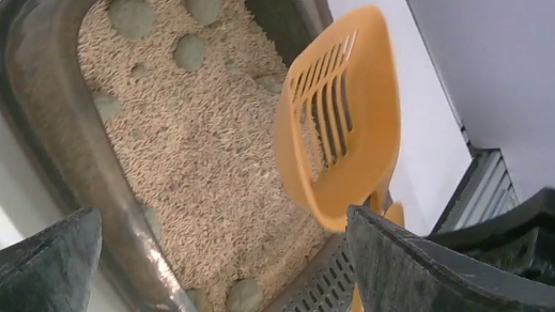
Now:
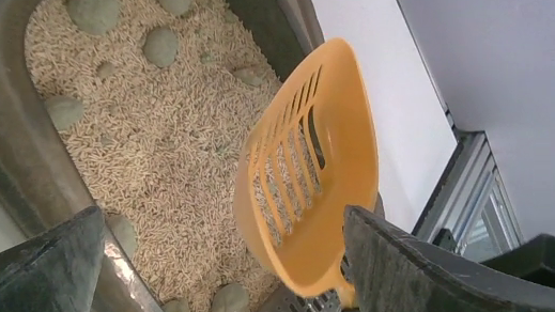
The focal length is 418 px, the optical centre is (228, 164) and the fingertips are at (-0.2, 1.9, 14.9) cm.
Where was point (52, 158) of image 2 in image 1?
[95, 143]
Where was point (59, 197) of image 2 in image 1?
[97, 180]
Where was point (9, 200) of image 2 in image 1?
[52, 180]
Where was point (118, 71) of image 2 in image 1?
[150, 73]
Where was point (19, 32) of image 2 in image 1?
[73, 30]
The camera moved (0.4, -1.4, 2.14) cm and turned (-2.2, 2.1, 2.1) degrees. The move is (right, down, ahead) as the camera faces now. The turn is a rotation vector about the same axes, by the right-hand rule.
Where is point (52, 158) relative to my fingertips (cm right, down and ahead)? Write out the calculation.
Match in image 1: (95, 143)
Lens distortion: small
Without the rotation = (95, 143) rotated by (2.2, -2.1, -2.1) degrees = (77, 132)
Shift in y = 132 - 158 = -26 px
Pixels from centre = 132 - 164 = -32 px
Depth = (focal length * move down - pixels from centre * move ahead) / shift = (418 * (-1.4) - (-32) * 2.14) / (-26) = (-585.2 - (-68.48)) / (-26) = -516.72 / (-26) = 19.9 cm
Right of the camera = (x - centre x) * depth / focal length = (52 - 228) * 19.9 / 418 = -8.4 cm
Down from the camera = (y - centre y) * depth / focal length = (158 - 164) * 19.9 / 418 = -0.3 cm
Offset = (right, down, depth) - fingertips = (-8.4, -0.3, 19.9) - (-0.2, 1.9, 14.9) = (-8.2, -2.2, 5.0) cm
Would closing now pinch that exact spot? no
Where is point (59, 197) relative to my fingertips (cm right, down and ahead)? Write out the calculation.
Match in image 1: (97, 180)
Lens distortion: small
Without the rotation = (97, 180) rotated by (2.2, -2.1, -2.1) degrees = (80, 169)
Shift in y = 169 - 197 = -28 px
Pixels from centre = 169 - 164 = 5 px
Depth = (focal length * move down - pixels from centre * move ahead) / shift = (418 * (-1.4) - 5 * 2.14) / (-28) = (-585.2 - 10.7) / (-28) = -595.9 / (-28) = 21.3 cm
Right of the camera = (x - centre x) * depth / focal length = (59 - 228) * 21.3 / 418 = -8.6 cm
Down from the camera = (y - centre y) * depth / focal length = (197 - 164) * 21.3 / 418 = 1.7 cm
Offset = (right, down, depth) - fingertips = (-8.6, 1.7, 21.3) - (-0.2, 1.9, 14.9) = (-8.4, -0.2, 6.4) cm
Would closing now pinch that exact spot? no
